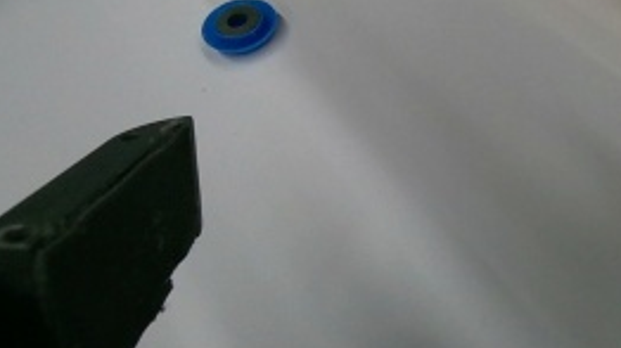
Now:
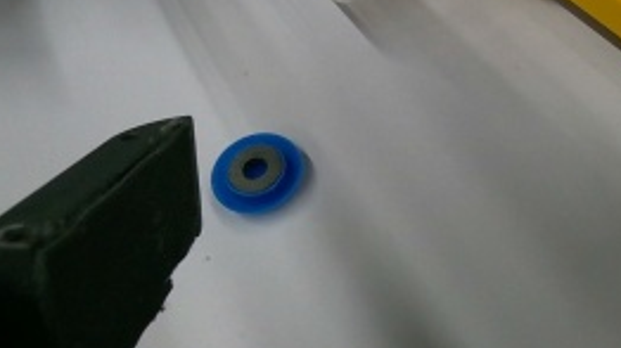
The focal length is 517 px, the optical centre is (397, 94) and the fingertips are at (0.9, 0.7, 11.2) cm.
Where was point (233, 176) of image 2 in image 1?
[219, 25]
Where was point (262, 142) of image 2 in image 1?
[242, 3]
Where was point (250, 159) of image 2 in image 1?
[233, 14]
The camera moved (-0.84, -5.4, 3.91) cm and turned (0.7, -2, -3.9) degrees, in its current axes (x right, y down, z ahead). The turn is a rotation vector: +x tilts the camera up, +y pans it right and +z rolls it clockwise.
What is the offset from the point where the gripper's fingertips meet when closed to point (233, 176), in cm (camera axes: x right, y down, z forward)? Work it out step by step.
In image 1: (219, 25)
Lens distortion: small
Without the rotation = (219, 25) rotated by (-0.7, 2, 3.9) degrees = (244, 21)
Parallax in y = 21 - 176 = -155 px
Pixels from centre = 21 - 94 = -73 px
Depth = (focal length * move down - pixels from centre * move ahead) / parallax = (517 * (-5.4) - (-73) * 3.91) / (-155) = (-2791.8 - (-285.43)) / (-155) = -2506.37 / (-155) = 16.2 cm
Right of the camera = (x - centre x) * depth / focal length = (233 - 397) * 16.2 / 517 = -5.1 cm
Down from the camera = (y - centre y) * depth / focal length = (176 - 94) * 16.2 / 517 = 2.6 cm
From the fingertips = (right, down, depth) - fingertips = (-5.1, 2.6, 16.2) - (0.9, 0.7, 11.2) = (-6.0, 1.9, 5.0) cm
If I closed now, would that point be between the fingertips? no
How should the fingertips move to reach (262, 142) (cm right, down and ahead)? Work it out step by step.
In image 1: (242, 3)
Lens distortion: small
Without the rotation = (242, 3) rotated by (-0.7, 2, 3.9) degrees = (268, 1)
Parallax in y = 1 - 142 = -141 px
Pixels from centre = 1 - 94 = -93 px
Depth = (focal length * move down - pixels from centre * move ahead) / parallax = (517 * (-5.4) - (-93) * 3.91) / (-141) = (-2791.8 - (-363.63)) / (-141) = -2428.17 / (-141) = 17.2 cm
Right of the camera = (x - centre x) * depth / focal length = (262 - 397) * 17.2 / 517 = -4.5 cm
Down from the camera = (y - centre y) * depth / focal length = (142 - 94) * 17.2 / 517 = 1.6 cm
From the fingertips = (right, down, depth) - fingertips = (-4.5, 1.6, 17.2) - (0.9, 0.7, 11.2) = (-5.4, 0.9, 6.0) cm
If I closed now, would that point be between the fingertips? no
